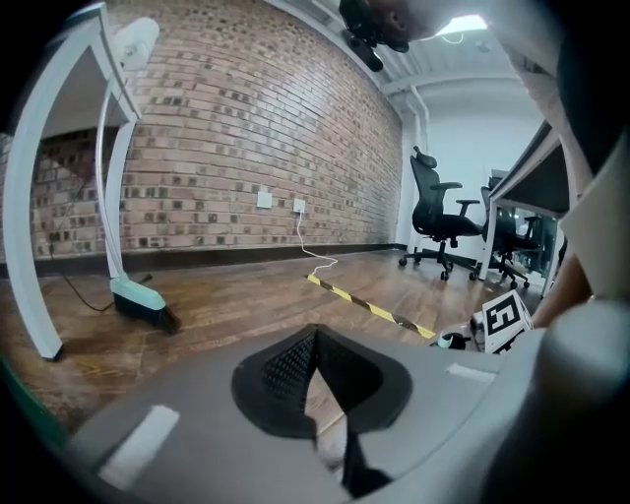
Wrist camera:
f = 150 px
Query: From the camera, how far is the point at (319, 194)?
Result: 1105 millimeters
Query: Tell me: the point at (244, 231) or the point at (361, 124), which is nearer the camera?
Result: the point at (244, 231)
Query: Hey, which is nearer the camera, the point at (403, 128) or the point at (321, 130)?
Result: the point at (321, 130)
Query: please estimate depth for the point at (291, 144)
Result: 861 millimeters
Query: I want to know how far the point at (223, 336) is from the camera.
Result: 286 millimeters
